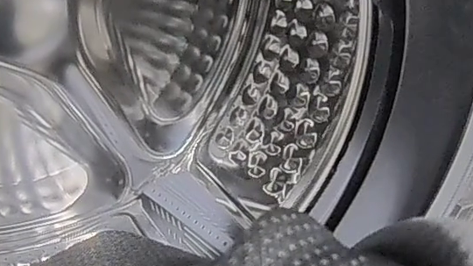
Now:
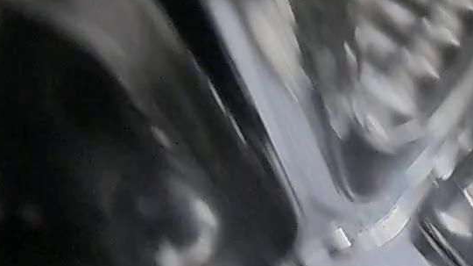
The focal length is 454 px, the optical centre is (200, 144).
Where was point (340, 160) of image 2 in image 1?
[140, 136]
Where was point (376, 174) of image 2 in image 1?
[164, 138]
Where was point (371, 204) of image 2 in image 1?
[165, 154]
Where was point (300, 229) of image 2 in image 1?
[129, 172]
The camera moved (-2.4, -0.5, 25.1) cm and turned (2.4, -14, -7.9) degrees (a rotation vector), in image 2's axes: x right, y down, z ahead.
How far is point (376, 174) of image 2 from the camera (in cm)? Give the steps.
Same point in image 1: (164, 138)
Lens distortion: too large to triangulate
Depth ≈ 25.2 cm
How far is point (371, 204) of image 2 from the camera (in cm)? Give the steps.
Same point in image 1: (165, 154)
Lens distortion: too large to triangulate
Depth ≈ 25.9 cm
